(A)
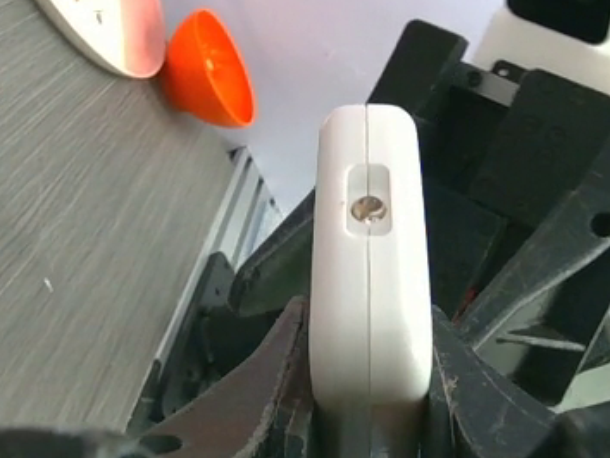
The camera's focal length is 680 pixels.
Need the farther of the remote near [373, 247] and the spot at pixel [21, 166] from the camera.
spot at pixel [21, 166]
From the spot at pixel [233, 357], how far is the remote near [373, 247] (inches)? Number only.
17.0
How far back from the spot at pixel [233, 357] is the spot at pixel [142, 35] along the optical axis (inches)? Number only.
3.6
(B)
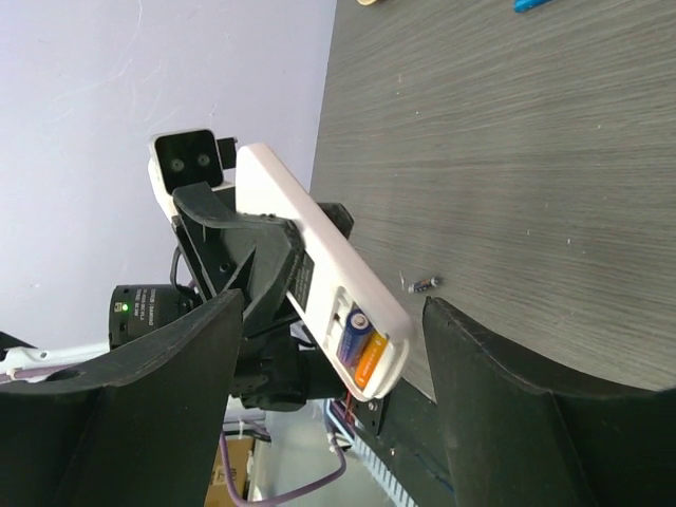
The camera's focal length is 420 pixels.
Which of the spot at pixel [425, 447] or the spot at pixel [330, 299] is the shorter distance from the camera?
spot at pixel [330, 299]
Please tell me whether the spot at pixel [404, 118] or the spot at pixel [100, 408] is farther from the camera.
spot at pixel [404, 118]
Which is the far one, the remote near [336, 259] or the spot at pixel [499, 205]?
spot at pixel [499, 205]
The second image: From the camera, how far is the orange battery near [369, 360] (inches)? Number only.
6.4
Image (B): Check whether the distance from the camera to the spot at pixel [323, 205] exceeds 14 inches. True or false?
false
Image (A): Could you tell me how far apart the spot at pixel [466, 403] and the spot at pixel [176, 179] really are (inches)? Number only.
21.1
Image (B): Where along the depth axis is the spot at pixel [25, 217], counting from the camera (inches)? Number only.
24.4
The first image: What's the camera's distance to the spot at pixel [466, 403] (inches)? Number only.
3.3
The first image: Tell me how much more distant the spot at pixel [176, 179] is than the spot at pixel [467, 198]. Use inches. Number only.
14.5
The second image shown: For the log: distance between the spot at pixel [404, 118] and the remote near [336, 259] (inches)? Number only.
14.2
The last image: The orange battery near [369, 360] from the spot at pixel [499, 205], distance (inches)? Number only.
9.1
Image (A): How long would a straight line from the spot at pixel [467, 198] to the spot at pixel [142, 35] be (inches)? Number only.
17.7
